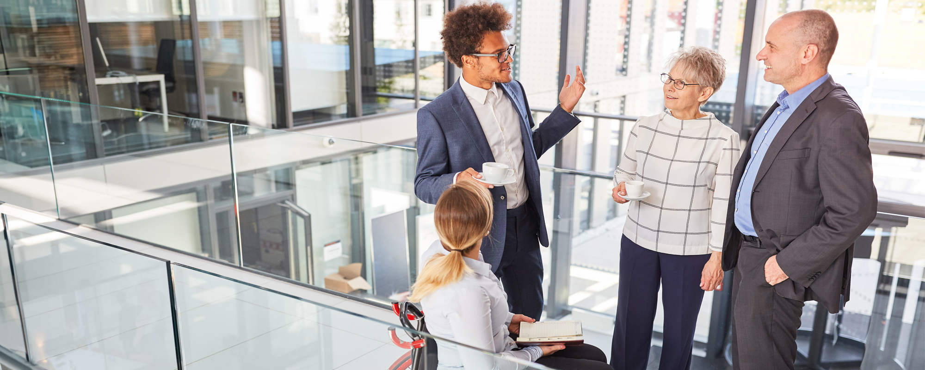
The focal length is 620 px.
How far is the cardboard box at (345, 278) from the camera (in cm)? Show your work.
Endpoints: (325, 287), (366, 280)
Real size ≈ 32.0 cm
Size in pixels = √((366 − 325)² + (287 − 280)²) = 42 px
Distance = focal length × real size ÷ size in pixels = 620 × 32.0 ÷ 42 = 472.4 cm
